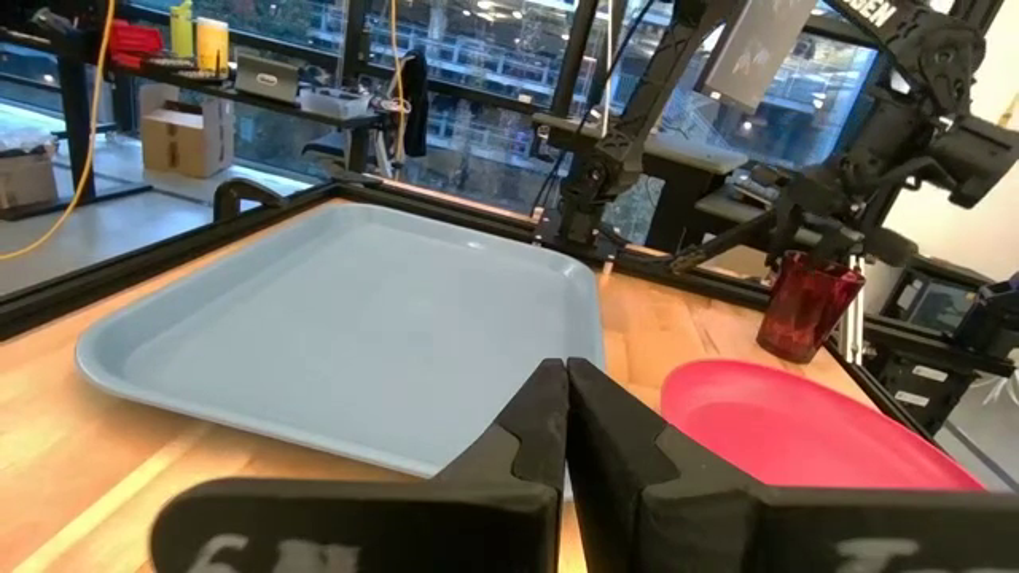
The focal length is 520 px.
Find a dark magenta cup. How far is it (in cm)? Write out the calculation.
Location: (804, 311)
Edges: (790, 359), (826, 264)
Size in pixels = sqrt((826 - 790)^2 + (359 - 264)^2) = 102 px
Real size ≈ 12.0 cm
Distance = focal length * real size / size in pixels = 520 * 12.0 / 102 = 61.2 cm
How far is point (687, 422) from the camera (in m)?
0.431
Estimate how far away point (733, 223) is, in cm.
112.0
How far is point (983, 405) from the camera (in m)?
2.579
